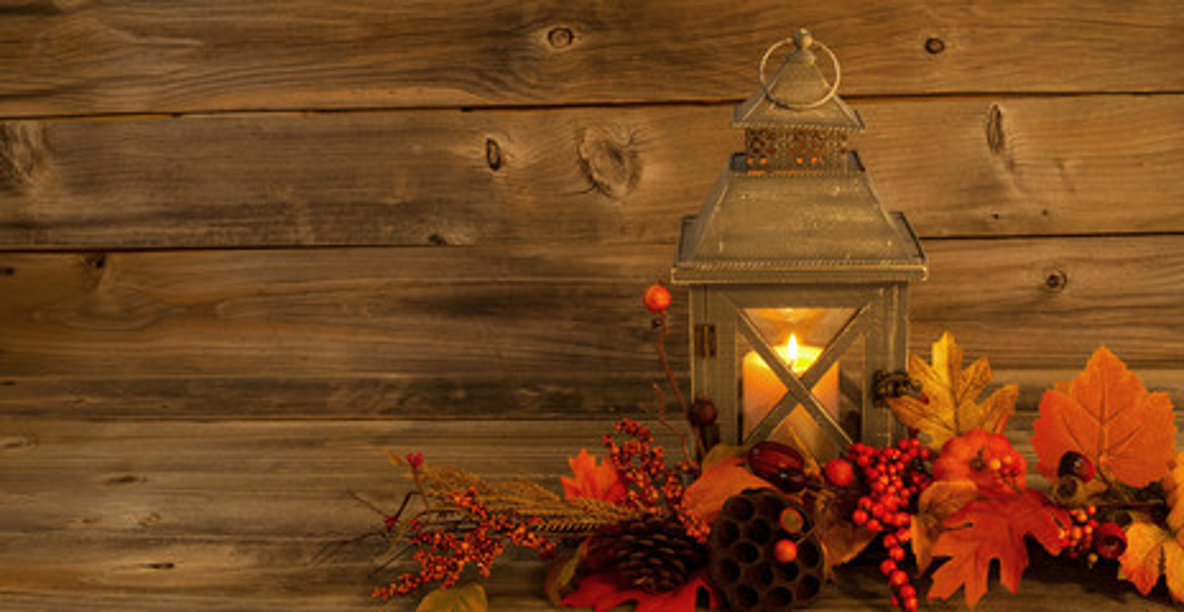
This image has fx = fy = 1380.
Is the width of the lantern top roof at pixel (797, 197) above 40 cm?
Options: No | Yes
No
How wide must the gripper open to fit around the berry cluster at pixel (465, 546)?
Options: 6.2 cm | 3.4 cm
6.2 cm
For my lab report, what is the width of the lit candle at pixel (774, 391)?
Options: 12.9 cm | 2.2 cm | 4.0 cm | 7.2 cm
7.2 cm
